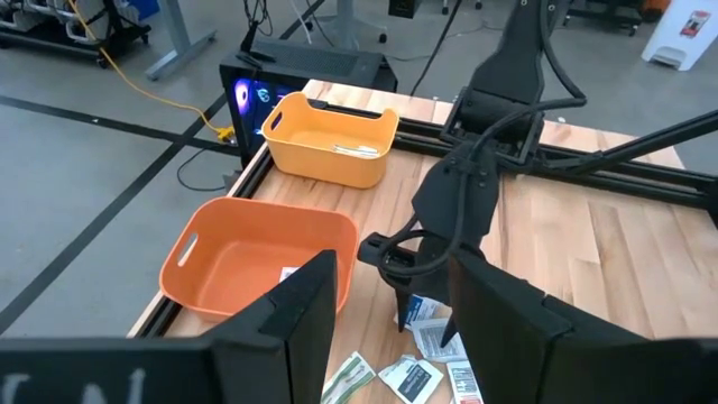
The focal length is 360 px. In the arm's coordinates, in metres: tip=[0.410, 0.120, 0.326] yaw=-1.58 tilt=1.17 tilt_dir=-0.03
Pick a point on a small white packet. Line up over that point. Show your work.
Small white packet: pixel (427, 330)
Going straight down, the gripper lands: below the picture
Error right in the picture ≈ 0.077 m
Error up in the picture ≈ 0.146 m
Picture right, in the arm's axes = (cos(yaw), sin(yaw)) = (cos(-1.58), sin(-1.58)) = (-0.009, -1.000)
Picture up, in the arm's axes = (-sin(yaw), cos(yaw)) = (1.000, -0.009)
Move = error right · picture right + error up · picture up = 0.077 · (-0.009, -1.000) + 0.146 · (1.000, -0.009) = (0.145, -0.078) m
New position = tip + move = (0.410, 0.120) + (0.145, -0.078) = (0.555, 0.042) m
Length of the move = √(0.145² + (-0.078)²) = 0.165 m
Lined up before moving (within 0.02 m)? 0.165 ≥ 0.02, so no
